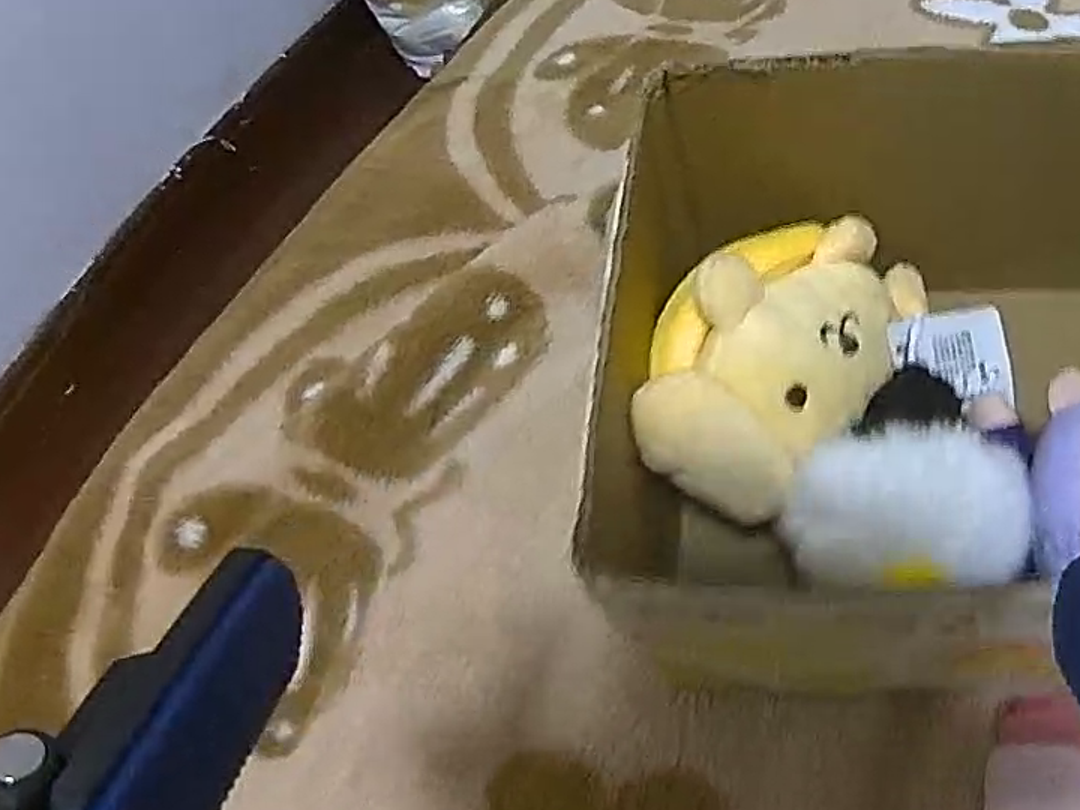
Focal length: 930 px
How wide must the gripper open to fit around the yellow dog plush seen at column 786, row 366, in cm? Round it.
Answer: 6
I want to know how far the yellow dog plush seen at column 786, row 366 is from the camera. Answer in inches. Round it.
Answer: 9
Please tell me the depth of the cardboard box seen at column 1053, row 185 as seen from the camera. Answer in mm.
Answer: 267
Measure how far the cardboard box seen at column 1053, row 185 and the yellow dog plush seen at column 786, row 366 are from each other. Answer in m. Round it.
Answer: 0.11
